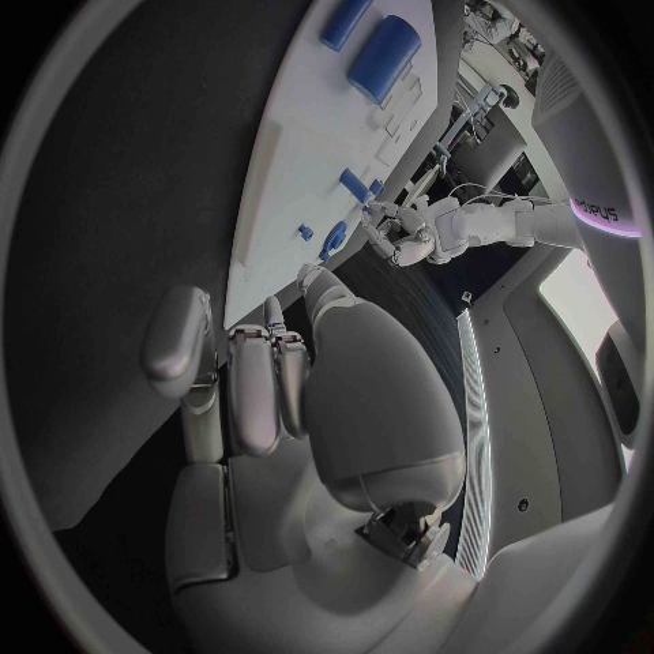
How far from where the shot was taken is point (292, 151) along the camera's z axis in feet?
0.335

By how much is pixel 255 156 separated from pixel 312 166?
0.053 meters

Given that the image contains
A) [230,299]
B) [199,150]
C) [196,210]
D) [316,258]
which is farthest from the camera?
[316,258]

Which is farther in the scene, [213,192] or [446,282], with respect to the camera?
[446,282]

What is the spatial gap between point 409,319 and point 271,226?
5.855 feet

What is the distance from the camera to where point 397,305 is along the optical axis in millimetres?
1656

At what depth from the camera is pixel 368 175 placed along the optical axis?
10.18 inches

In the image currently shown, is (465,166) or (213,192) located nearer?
(213,192)

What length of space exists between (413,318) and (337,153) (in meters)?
1.855

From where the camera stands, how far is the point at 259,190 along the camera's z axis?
0.109 meters

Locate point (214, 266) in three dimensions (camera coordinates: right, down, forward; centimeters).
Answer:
(-9.7, -4.3, 14.6)

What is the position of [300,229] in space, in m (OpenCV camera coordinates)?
(-0.024, -0.085, 0.189)

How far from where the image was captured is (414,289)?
2.038 meters

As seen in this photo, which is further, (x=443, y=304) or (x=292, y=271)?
(x=443, y=304)

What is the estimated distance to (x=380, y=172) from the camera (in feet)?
0.961

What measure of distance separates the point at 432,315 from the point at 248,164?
2445 mm

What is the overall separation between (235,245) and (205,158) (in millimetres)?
72

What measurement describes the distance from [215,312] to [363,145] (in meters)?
0.243

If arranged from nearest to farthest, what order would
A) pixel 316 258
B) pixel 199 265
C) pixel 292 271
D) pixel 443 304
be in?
pixel 199 265
pixel 292 271
pixel 316 258
pixel 443 304

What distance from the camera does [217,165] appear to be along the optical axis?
3.39 inches

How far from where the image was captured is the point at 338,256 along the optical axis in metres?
0.578

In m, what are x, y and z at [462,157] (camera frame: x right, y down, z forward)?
(1.131, -1.091, 0.975)

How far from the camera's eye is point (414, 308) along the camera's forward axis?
1.841 meters
